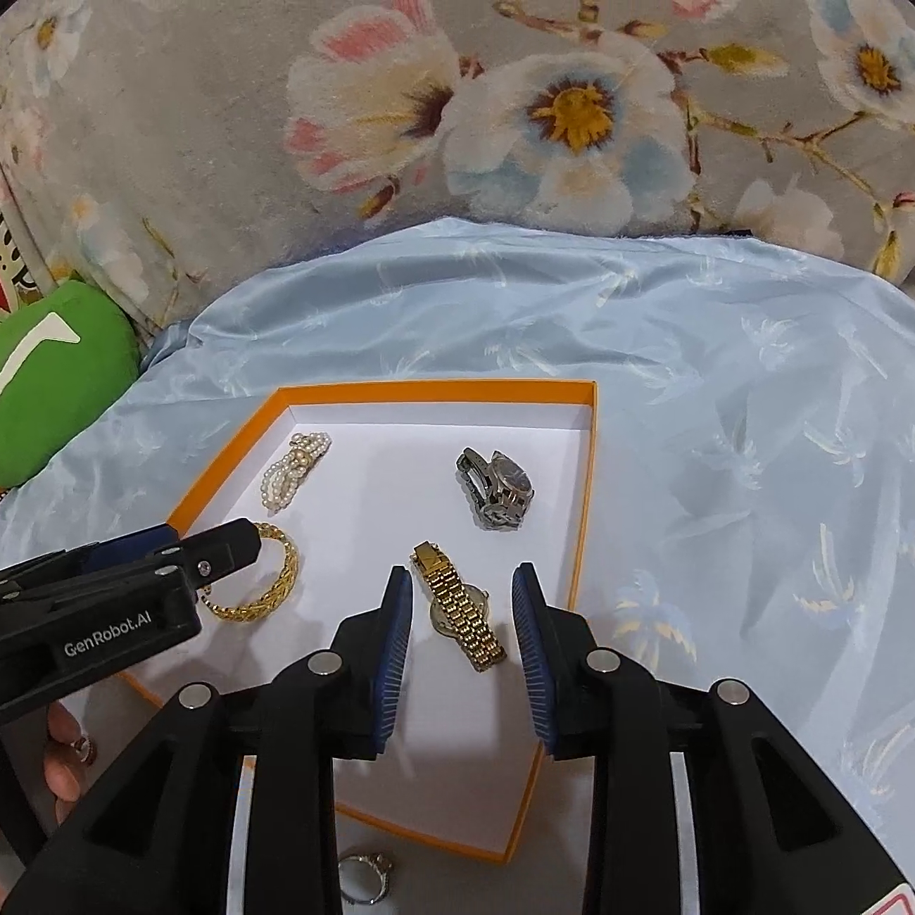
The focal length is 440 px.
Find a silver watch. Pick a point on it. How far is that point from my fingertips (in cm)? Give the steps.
Where the fingertips would meet: at (465, 593), depth ≈ 12.9 cm
Silver watch: at (500, 487), depth ≈ 19.1 cm
Ahead = object depth - fingertip depth = 19.1 - 12.9 = 6.2 cm
Right of the fingertips ≈ 1.6 cm
Down from the fingertips ≈ -3.0 cm
Straight-line distance = sqrt(ahead^2 + right^2 + down^2) = sqrt(6.2^2 + 1.6^2 + (-3.0)^2) = 7.1 cm
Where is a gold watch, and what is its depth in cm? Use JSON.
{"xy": [468, 623], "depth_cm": 15.6}
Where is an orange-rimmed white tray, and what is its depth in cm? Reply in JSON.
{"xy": [457, 770], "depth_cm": 12.1}
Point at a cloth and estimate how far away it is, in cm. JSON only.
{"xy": [804, 522], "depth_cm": 14.7}
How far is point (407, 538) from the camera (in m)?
0.202
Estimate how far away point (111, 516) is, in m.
0.266
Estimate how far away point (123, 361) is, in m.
0.456
